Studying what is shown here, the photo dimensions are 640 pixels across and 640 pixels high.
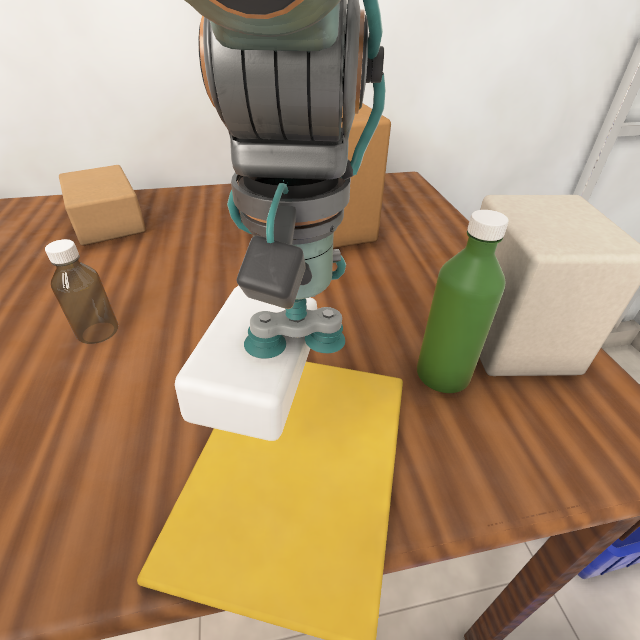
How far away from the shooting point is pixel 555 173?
1.245 metres

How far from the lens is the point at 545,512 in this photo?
0.395 m

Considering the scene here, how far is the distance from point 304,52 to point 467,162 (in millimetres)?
1130

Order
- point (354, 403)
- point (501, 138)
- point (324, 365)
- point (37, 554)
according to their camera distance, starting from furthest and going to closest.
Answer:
point (501, 138) > point (324, 365) > point (354, 403) > point (37, 554)

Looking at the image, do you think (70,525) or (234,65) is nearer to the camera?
(234,65)

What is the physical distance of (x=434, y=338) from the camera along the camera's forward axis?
0.466m

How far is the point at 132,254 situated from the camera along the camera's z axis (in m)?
0.747

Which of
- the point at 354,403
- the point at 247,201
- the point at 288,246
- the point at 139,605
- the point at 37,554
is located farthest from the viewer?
the point at 354,403

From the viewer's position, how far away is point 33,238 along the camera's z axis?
2.583 feet

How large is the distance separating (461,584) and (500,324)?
36.63 inches

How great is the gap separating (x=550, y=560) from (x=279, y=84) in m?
0.763

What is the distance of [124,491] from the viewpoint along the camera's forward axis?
40.6cm

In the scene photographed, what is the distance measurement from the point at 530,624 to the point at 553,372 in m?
0.880

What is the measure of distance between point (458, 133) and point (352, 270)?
0.653 meters

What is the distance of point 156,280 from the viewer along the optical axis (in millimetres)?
685

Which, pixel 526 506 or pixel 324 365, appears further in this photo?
pixel 324 365

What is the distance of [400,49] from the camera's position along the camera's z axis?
950mm

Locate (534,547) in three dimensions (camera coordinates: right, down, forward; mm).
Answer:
(605, 642, 1156)

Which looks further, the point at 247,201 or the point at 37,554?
the point at 37,554

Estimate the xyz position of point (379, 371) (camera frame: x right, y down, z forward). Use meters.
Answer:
(0.077, 0.067, 0.533)

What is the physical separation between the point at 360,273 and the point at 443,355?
27.8 cm

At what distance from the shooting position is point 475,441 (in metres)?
0.454

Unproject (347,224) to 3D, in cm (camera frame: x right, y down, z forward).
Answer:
(5.0, -17.3, 74.3)
